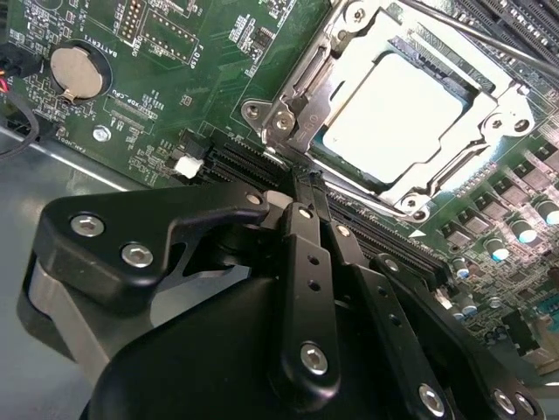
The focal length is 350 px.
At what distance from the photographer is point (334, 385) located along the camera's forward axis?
6.0cm

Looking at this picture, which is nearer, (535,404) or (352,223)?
(535,404)

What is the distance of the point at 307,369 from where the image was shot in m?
0.060

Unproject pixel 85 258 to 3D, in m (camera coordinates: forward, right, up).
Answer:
(0.064, -0.036, -0.009)

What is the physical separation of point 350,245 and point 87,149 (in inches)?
5.01

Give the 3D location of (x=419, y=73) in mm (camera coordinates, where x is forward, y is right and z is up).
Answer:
(122, 50, 47)

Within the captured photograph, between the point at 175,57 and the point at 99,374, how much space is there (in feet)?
0.374

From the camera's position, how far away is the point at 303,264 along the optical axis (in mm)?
88

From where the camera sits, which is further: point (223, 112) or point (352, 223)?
point (352, 223)

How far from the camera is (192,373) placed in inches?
2.26

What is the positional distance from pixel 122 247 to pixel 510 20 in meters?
0.138

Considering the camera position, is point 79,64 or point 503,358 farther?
point 503,358

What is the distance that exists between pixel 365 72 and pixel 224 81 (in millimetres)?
55

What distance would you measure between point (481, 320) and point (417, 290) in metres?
0.140

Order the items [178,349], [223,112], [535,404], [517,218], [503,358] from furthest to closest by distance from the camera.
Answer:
[503,358], [517,218], [223,112], [535,404], [178,349]

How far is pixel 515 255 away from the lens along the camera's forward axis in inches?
7.10

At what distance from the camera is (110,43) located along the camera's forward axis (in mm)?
132

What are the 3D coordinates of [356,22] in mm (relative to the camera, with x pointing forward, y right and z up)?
(116, 27, 63)

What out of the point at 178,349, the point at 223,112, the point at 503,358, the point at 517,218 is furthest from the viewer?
the point at 503,358

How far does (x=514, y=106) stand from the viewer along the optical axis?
0.133 meters

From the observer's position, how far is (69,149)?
0.160 metres

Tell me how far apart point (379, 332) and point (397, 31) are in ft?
0.320

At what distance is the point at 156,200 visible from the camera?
88 mm
